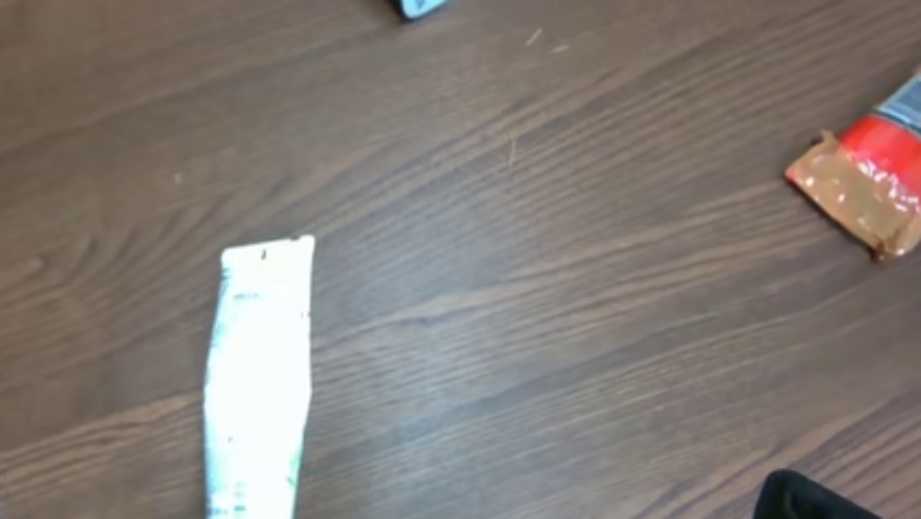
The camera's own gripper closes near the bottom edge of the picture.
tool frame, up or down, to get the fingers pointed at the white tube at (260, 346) down
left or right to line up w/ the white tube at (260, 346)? left
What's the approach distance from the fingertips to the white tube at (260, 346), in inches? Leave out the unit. 12.1
